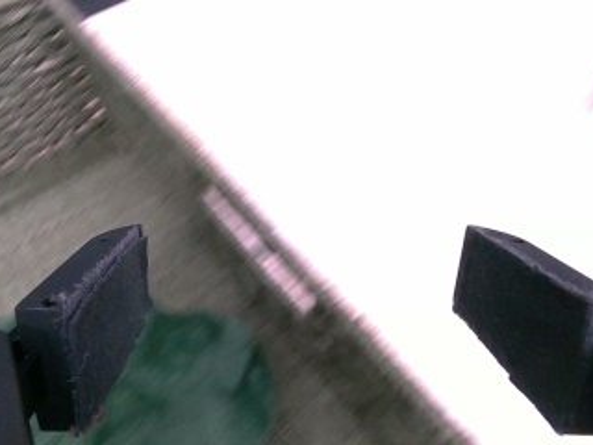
Quick sanity check: the spot at <553, 52> more than 70 centimeters out from the camera?
A) Yes B) No
B
how far away is the spot at <351, 128> from the camera in this shot
A) 19.9 centimeters B) 34.5 centimeters C) 11.5 centimeters
B
What's the distance from my viewpoint to the spot at <28, 101>?
A) 46.4 centimeters B) 25.8 centimeters
B
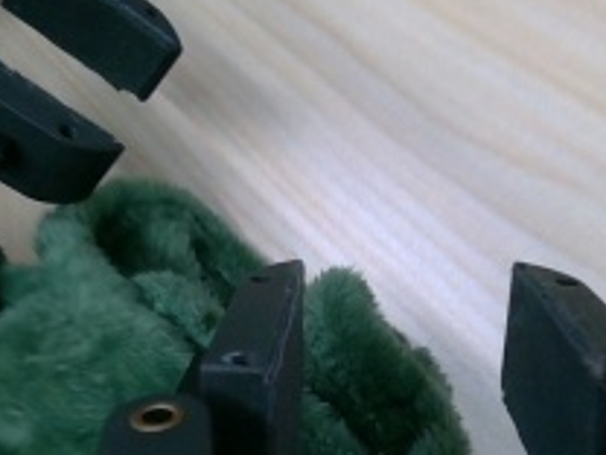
Quick sanity check: the spot at <286, 220> more than 39 centimeters out from the camera?
A) Yes B) No
B
how far away is the spot at <479, 33> from the camera in this shot
A) 22.3 centimeters B) 38.0 centimeters C) 64.6 centimeters D) 13.1 centimeters
A
What's the distance from my viewpoint to the spot at <286, 223>?
A) 10.3 centimeters B) 19.5 centimeters C) 69.8 centimeters D) 36.9 centimeters
B
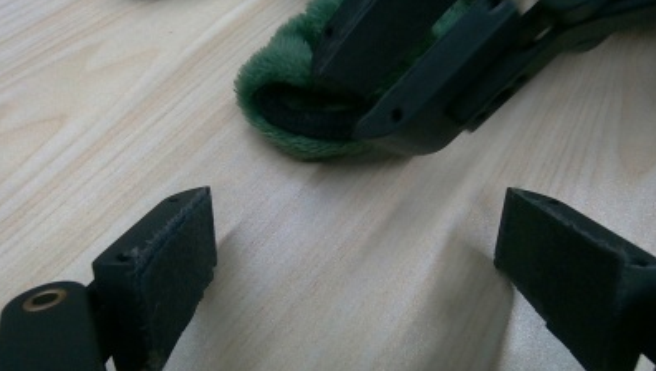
Quick sanity check: the spot at <192, 35> more than 30 centimeters out from the camera?
A) Yes B) No
B
how far away is the spot at <305, 275> from the camera in this shot
A) 5.3 centimeters B) 10.1 centimeters
B
What's the distance from my viewpoint to the spot at <241, 255>?
A) 10.4 centimeters B) 6.1 centimeters
A
